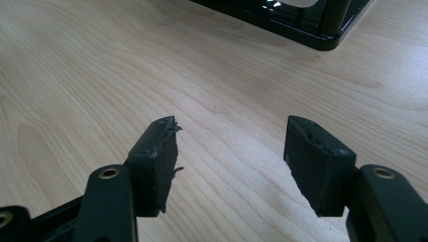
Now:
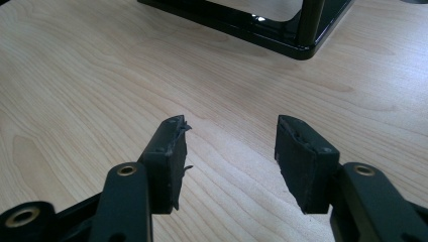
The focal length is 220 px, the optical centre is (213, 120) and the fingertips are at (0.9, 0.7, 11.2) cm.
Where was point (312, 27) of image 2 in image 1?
[338, 15]
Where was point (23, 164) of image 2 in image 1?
[28, 155]
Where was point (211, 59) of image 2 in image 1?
[224, 48]
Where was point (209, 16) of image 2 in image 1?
[222, 1]
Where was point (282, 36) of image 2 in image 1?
[298, 23]
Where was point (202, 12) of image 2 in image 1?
out of view
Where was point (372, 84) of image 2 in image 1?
[405, 79]
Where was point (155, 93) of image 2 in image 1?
[164, 83]
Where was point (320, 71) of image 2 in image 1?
[344, 63]
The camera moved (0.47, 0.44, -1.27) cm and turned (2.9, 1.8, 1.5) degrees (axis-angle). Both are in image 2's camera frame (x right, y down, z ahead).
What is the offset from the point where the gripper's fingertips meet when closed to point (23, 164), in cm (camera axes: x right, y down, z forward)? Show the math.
Same point in image 1: (28, 155)
Lens distortion: small
Corrected for the turn = (28, 155) rotated by (-2.9, -1.8, -1.5) degrees = (15, 173)
Shift in y = 173 - 164 = 9 px, too small to triangulate
Estimated depth ≈ 20.1 cm
Right of the camera ≈ -17.5 cm
Down from the camera ≈ 4.1 cm
Offset = (right, down, depth) - fingertips = (-17.5, 4.1, 20.1) - (0.9, 0.7, 11.2) = (-18.4, 3.4, 8.9) cm
Is that point where the fingertips would close? no
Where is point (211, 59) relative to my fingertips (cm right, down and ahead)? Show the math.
Same point in image 1: (224, 48)
Lens distortion: small
Corrected for the turn = (224, 48) rotated by (-2.9, -1.8, -1.5) degrees = (215, 60)
Shift in x = 215 - 211 = 4 px, too small to triangulate
Estimated depth ≈ 23.3 cm
Right of the camera = (x - centre x) × depth / focal length = (211 - 213) × 23.3 / 220 = -0.2 cm
Down from the camera = (y - centre y) × depth / focal length = (59 - 120) × 23.3 / 220 = -6.5 cm
Offset = (right, down, depth) - fingertips = (-0.2, -6.5, 23.3) - (0.9, 0.7, 11.2) = (-1.1, -7.2, 12.1) cm
Is that point where the fingertips would close? no
